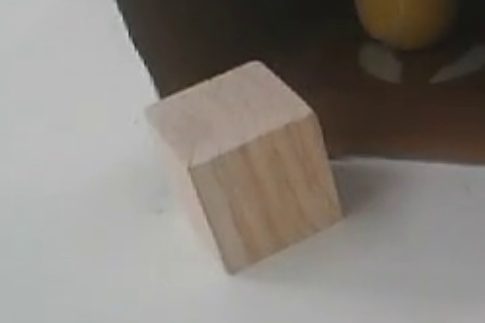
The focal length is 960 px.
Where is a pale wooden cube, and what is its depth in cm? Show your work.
Location: (242, 135)
Opposite edges: (216, 79), (286, 245)
Size in the image = √((286 − 216)² + (245 − 79)²) = 180 px
Actual size ≈ 8.3 cm
Depth = focal length × actual size ÷ size in the image = 960 × 8.3 ÷ 180 = 44.3 cm
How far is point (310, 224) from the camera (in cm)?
43.8
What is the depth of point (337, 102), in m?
0.48
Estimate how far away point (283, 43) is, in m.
0.46
